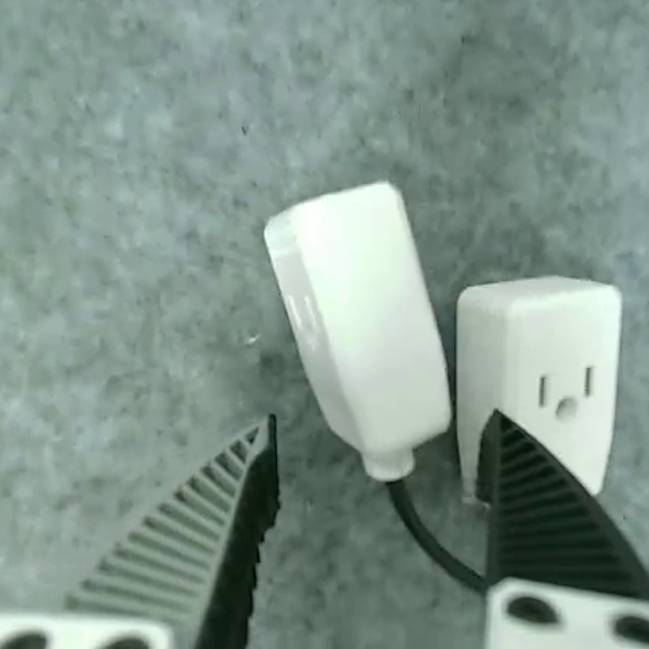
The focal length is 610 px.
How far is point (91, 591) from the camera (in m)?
0.081
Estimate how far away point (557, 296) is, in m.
0.126
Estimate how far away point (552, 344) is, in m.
0.127
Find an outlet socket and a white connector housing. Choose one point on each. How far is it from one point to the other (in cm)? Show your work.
Outlet socket: at (546, 371), depth ~ 12.8 cm
White connector housing: at (356, 318), depth ~ 11.4 cm
Difference across the image ~ 4.2 cm
Depth difference = 12.8 - 11.4 = 1.4 cm
Straight-line distance = sqrt(difference across the image**2 + depth difference**2) = sqrt(4.2**2 + 1.4**2) = 4.4 cm
